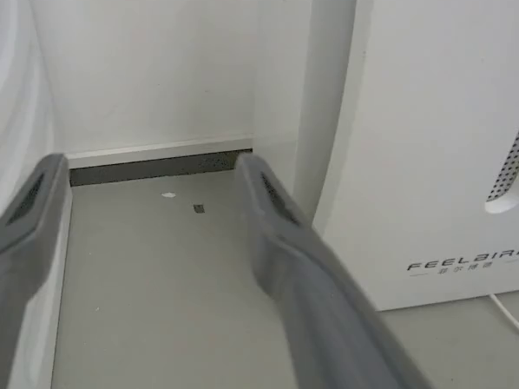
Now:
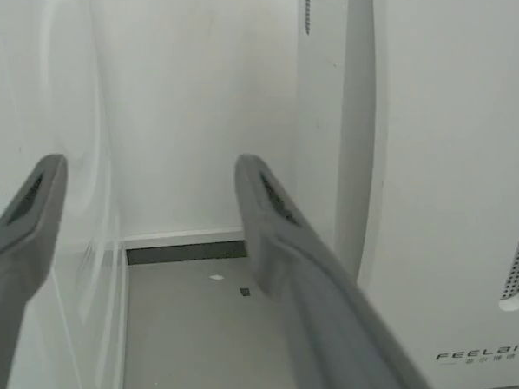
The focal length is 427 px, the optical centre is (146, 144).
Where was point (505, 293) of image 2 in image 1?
[491, 193]
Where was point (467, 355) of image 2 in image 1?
[441, 264]
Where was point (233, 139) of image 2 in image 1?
[187, 43]
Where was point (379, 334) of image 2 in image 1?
on the gripper
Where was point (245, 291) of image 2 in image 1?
[199, 208]
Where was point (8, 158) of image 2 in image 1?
out of view
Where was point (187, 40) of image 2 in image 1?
out of view
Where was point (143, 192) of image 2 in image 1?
[84, 102]
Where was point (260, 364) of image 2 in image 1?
[213, 283]
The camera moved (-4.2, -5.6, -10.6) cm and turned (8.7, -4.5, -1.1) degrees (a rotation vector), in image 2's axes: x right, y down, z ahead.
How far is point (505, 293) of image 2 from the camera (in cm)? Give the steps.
In image 1: (491, 193)
Lens distortion: too large to triangulate
Estimated depth ≈ 48.7 cm
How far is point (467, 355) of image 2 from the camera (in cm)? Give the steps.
In image 1: (441, 264)
Lens distortion: too large to triangulate
Estimated depth ≈ 52.6 cm
